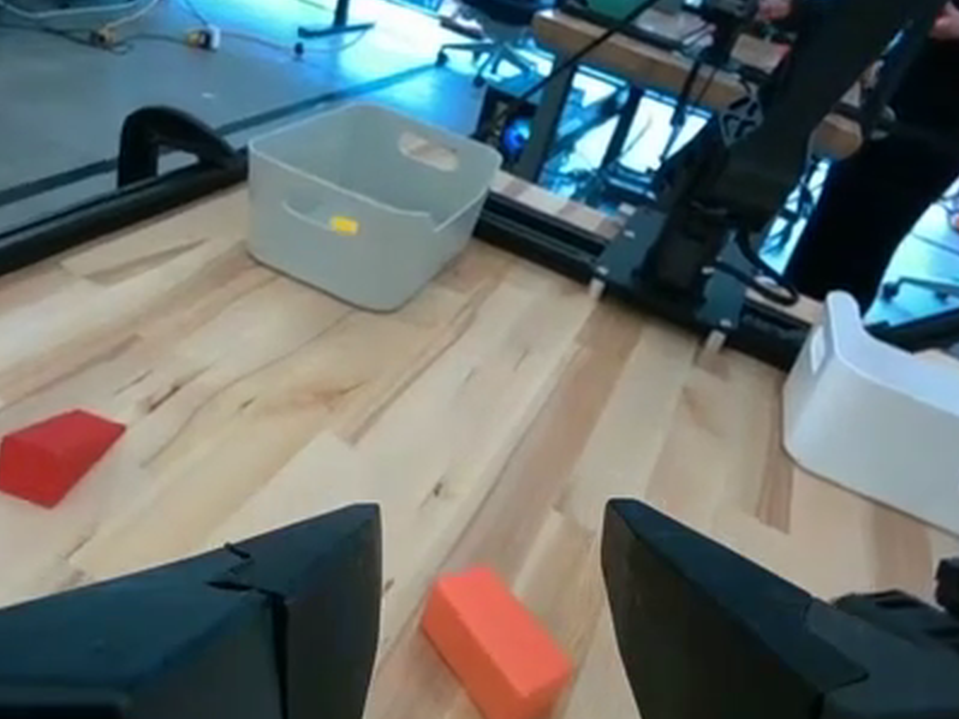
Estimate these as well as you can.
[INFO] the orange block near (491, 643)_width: 4.2 cm
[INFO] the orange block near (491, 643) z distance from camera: 31.3 cm
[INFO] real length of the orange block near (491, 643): 7.1 cm
